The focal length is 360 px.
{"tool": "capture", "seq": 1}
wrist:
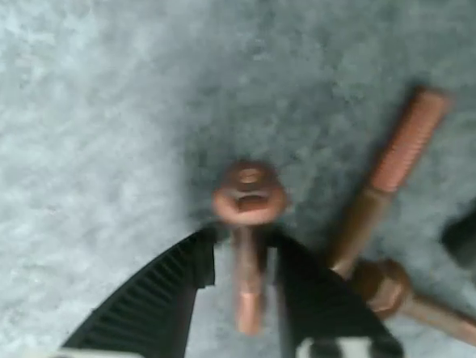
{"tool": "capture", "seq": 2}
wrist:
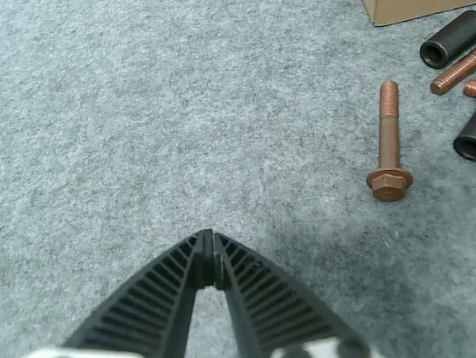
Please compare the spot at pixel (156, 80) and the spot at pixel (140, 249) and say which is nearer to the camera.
The spot at pixel (140, 249).
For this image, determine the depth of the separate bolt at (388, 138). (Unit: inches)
7.5 inches.
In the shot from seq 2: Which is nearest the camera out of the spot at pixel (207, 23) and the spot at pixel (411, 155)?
The spot at pixel (411, 155).
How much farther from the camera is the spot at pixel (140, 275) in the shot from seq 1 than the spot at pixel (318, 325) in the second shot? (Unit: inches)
0.8 inches.
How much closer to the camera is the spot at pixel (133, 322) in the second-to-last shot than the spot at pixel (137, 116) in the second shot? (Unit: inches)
6.4 inches.
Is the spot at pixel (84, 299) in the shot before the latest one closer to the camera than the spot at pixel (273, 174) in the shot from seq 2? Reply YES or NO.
YES.
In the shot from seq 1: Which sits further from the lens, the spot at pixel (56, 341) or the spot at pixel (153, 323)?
The spot at pixel (56, 341).
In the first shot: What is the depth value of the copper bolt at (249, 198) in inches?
3.8 inches.
